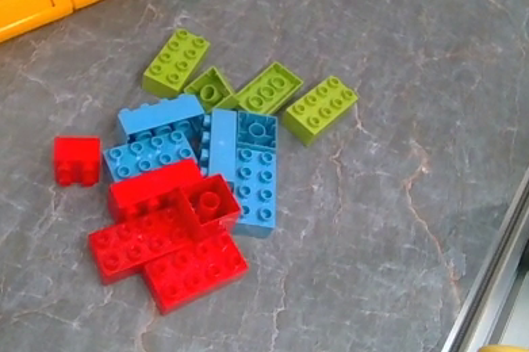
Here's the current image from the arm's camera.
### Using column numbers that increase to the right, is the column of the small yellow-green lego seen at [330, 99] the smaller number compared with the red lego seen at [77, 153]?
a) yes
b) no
b)

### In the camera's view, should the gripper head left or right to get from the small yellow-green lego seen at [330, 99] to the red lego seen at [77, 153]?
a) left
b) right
a)

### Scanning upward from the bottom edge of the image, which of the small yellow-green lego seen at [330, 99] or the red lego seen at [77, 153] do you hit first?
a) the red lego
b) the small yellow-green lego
a)

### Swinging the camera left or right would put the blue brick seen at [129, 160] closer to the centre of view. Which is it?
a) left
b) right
a)

